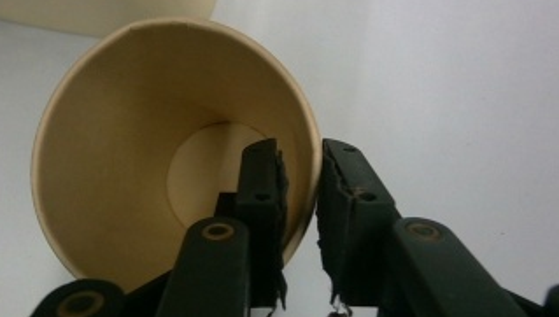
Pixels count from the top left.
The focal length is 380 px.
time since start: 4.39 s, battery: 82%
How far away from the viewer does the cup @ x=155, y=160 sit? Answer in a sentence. Relative to the camera, the cup @ x=155, y=160 sits at a depth of 0.152 meters.
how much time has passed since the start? it's been 4.39 s since the start.
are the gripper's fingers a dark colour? yes, they're black
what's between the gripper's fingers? the rim of a paper cup
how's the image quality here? a bit soft and grainy
